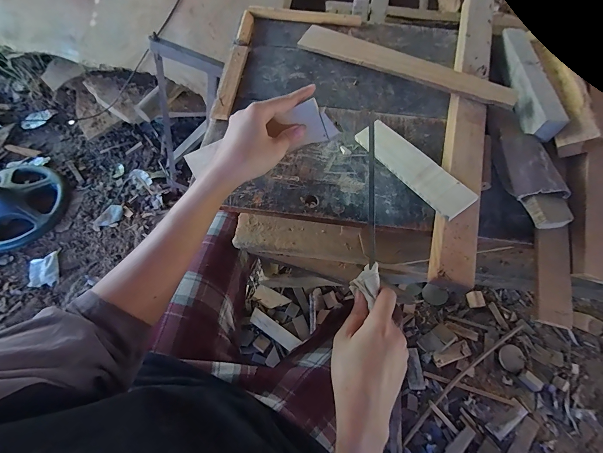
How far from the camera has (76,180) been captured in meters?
1.266

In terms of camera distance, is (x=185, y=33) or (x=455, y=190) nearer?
(x=455, y=190)

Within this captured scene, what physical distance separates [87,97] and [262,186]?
1405 mm

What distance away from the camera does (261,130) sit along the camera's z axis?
31.6 cm

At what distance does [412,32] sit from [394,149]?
0.290 meters

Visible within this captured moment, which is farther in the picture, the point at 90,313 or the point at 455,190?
the point at 455,190

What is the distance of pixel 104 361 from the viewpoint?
29.9 cm

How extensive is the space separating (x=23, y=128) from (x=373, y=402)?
187.2 cm

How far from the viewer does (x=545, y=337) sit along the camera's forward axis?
1049 mm

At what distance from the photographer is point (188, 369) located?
17.17 inches

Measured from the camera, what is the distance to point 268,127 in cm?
33.7

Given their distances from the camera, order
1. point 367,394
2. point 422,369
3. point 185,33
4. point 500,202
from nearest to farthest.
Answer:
1. point 367,394
2. point 500,202
3. point 422,369
4. point 185,33

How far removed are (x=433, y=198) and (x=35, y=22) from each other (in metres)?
1.782

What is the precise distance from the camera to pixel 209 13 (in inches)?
41.46

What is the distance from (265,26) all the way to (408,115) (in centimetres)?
32.9

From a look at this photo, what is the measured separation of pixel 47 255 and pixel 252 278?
78.2 centimetres

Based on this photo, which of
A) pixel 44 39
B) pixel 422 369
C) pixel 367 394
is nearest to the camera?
pixel 367 394

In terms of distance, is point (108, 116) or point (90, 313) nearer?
point (90, 313)

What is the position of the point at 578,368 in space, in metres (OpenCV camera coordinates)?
(0.928, 0.475, 0.990)

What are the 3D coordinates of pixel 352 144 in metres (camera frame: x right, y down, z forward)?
(0.082, -0.132, 0.474)

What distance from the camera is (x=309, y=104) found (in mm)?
339

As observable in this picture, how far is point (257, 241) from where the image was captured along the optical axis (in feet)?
1.719

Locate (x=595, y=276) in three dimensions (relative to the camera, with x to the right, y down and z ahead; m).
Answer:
(0.378, 0.064, 0.381)
